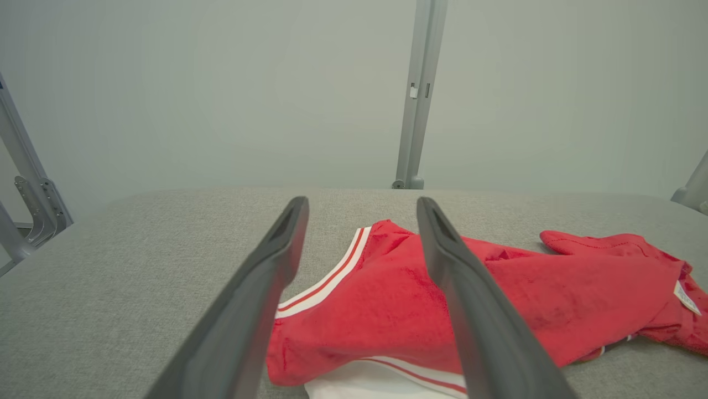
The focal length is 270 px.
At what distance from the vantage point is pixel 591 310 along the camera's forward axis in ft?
0.646

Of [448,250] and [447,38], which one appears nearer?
[448,250]

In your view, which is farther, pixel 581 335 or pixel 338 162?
pixel 338 162

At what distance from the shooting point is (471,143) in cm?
74.7

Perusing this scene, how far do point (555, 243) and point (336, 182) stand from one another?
0.549 m

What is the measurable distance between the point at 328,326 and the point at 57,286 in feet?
0.950

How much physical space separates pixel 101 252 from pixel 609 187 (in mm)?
1236

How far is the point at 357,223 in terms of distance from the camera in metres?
0.350

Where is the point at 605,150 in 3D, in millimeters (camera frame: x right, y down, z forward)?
(743, -109, 774)

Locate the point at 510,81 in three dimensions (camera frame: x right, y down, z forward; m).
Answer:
(0.393, -0.268, 0.672)

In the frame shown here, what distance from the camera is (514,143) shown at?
2.467 feet

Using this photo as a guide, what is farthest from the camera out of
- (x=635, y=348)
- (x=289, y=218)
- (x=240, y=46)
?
(x=240, y=46)

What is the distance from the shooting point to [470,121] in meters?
0.717

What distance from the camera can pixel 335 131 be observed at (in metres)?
0.700

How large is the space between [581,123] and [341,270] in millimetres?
834

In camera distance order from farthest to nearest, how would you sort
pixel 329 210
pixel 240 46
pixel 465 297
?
pixel 240 46, pixel 329 210, pixel 465 297

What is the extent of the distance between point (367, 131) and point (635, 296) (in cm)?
58.3

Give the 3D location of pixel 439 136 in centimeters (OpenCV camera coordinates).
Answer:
(23.1, -14.0, 73.5)

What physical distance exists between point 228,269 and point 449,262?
0.256 meters

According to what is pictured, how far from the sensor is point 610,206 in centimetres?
43.8

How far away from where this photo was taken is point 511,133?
73.7 cm

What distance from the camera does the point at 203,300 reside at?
0.786ft
